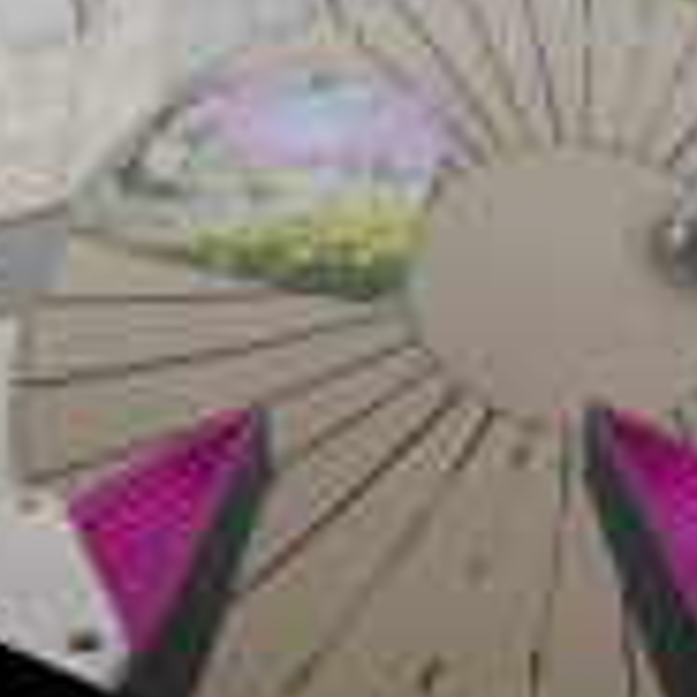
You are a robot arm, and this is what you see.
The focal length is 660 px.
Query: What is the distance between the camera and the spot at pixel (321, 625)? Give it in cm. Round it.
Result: around 36 cm
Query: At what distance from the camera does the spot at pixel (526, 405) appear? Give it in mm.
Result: around 410 mm
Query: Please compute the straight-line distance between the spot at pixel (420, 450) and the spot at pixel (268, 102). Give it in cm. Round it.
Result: around 36 cm
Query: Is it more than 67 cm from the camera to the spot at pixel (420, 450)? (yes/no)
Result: no
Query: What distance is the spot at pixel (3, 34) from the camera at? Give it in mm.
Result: around 2164 mm
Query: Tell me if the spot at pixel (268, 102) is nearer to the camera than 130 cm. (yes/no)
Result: yes
